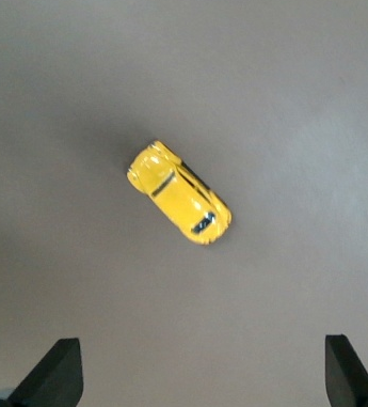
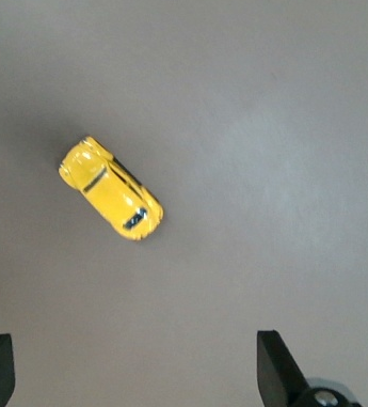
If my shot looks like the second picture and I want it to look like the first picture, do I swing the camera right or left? left
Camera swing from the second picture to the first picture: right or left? left
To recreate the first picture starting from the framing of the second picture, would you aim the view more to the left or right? left
